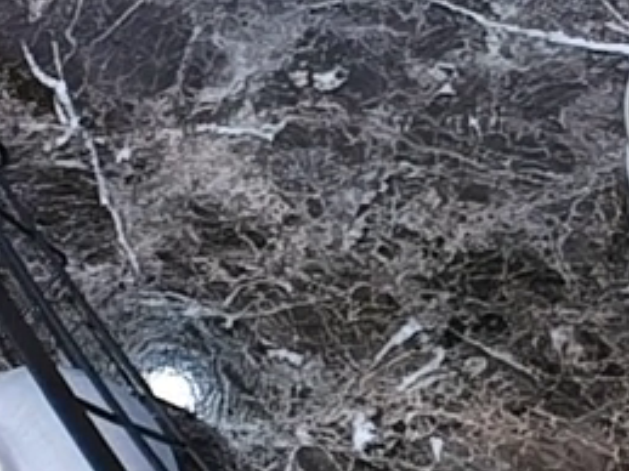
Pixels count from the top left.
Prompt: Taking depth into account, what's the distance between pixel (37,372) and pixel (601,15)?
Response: 28.8 cm

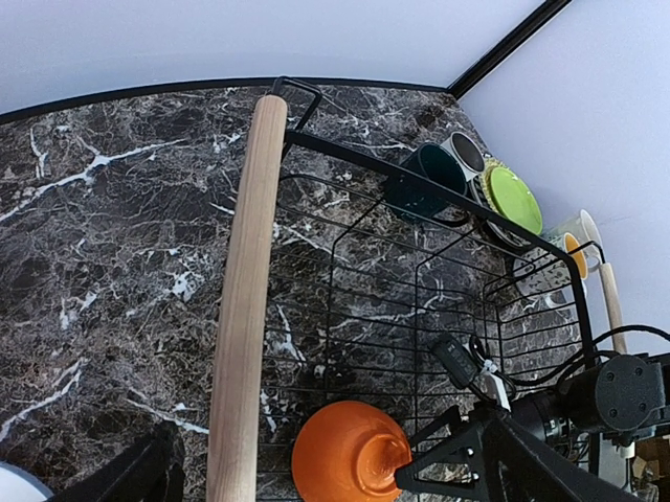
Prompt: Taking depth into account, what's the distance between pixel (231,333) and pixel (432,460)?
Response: 19.8 cm

